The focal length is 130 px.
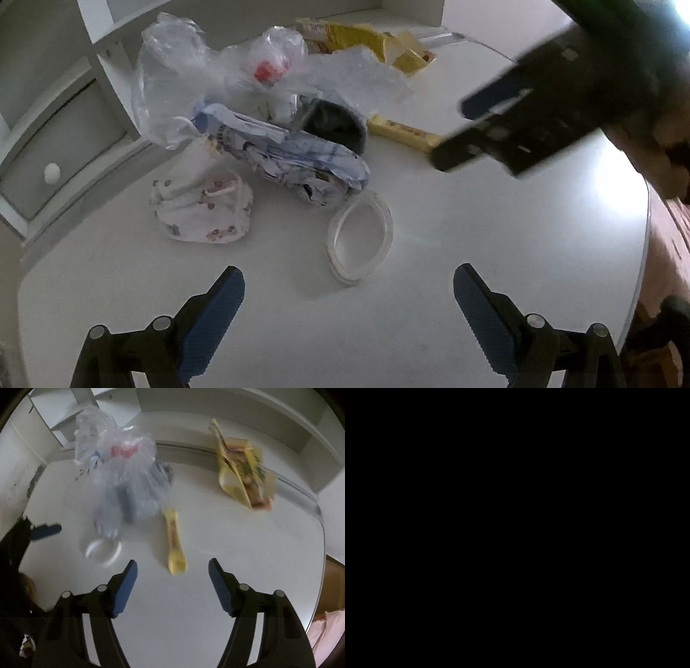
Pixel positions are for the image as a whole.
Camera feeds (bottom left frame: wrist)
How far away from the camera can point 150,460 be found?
121 mm

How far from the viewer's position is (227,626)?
117 millimetres

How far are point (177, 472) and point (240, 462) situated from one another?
97 mm

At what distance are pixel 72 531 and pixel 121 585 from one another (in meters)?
0.161

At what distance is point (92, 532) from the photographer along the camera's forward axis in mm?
165

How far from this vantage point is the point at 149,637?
12.0 centimetres

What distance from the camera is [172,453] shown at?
194mm

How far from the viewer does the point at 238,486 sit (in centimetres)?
12.2

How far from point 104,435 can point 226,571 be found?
8.58 inches

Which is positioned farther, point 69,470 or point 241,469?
point 69,470

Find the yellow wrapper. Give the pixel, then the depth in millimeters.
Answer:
(173, 539), 142 millimeters

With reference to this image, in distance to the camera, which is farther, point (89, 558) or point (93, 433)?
point (89, 558)

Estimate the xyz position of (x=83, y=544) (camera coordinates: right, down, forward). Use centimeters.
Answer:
(-13.2, 2.3, 16.1)

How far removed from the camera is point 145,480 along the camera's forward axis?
122mm

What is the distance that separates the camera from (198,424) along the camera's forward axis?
0.218 meters

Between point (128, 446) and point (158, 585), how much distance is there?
151 millimetres

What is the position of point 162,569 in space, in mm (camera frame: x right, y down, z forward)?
(-11, 45, 145)
